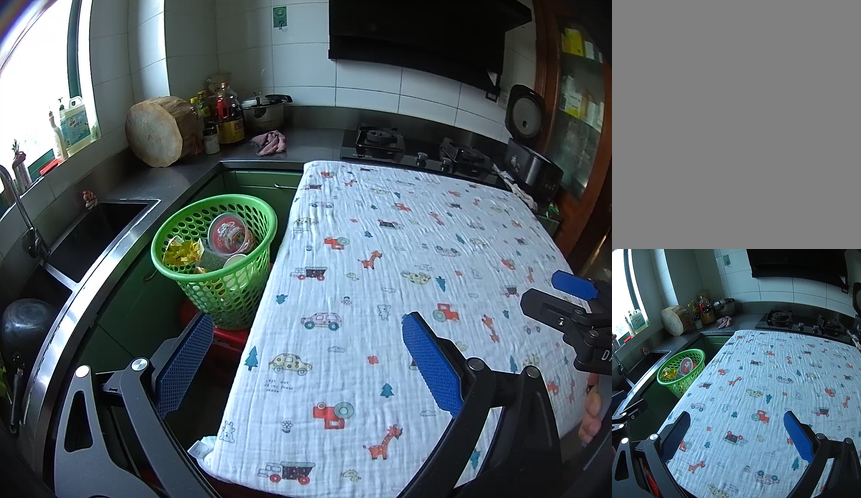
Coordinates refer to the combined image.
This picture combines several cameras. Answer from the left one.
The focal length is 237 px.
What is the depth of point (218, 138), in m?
0.86
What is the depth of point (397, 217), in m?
0.49
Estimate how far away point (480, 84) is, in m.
0.72
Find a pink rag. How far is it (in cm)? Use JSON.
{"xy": [270, 142], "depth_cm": 84.0}
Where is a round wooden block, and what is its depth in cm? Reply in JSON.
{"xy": [157, 133], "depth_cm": 69.4}
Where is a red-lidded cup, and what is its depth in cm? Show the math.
Location: (228, 234)
Edge pixels: (220, 213), (235, 255)
Apparent size = √((235 - 220)² + (255 - 213)²) = 45 px
Actual size ≈ 9.4 cm
Depth = focal length × actual size / apparent size = 237 × 9.4 / 45 = 49.5 cm
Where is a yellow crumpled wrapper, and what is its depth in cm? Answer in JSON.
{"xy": [184, 251], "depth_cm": 41.3}
